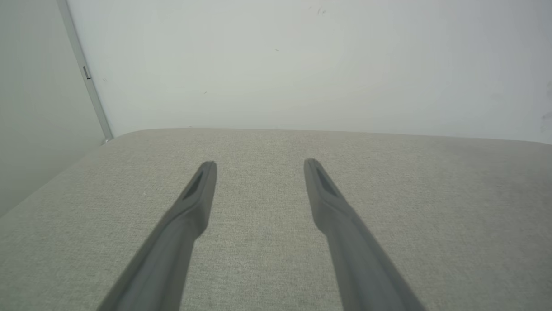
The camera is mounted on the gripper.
Q: what is distance of point x=463, y=128 to the camera
(Unit: centimetres)
A: 67.5
Q: what depth is point x=138, y=207 at
(Unit: centimetres)
A: 27.8
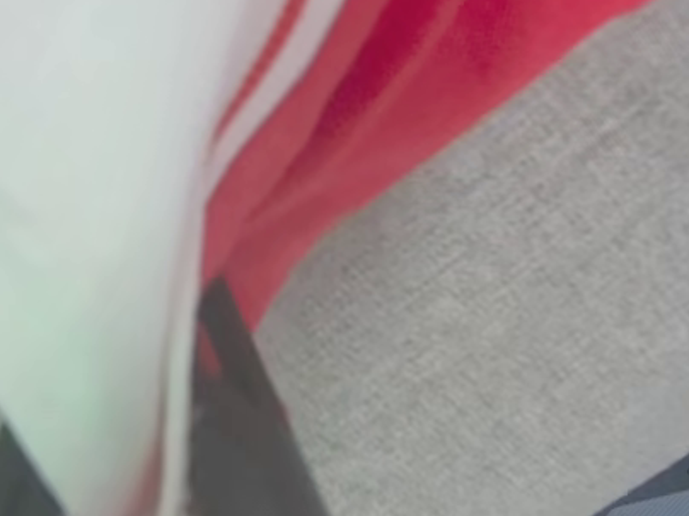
Q: what is distance of point x=53, y=487 to the camera
(Unit: centimetres)
A: 7.1
Q: what depth is point x=578, y=392 at
(Unit: centimetres)
A: 15.4
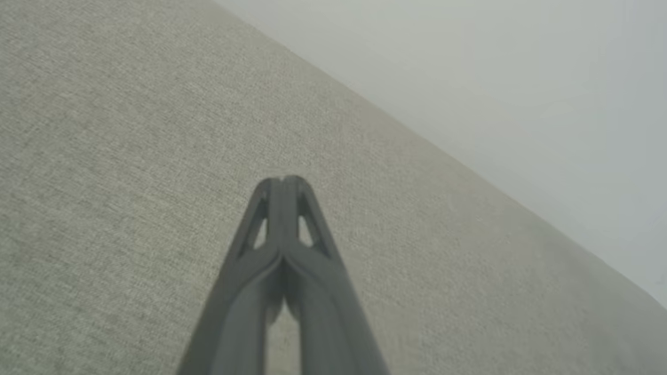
Q: what is distance of point x=41, y=374 to the camera
(Unit: centimetres)
A: 15.2
Q: what depth is point x=345, y=186 at
(Unit: centimetres)
A: 32.2
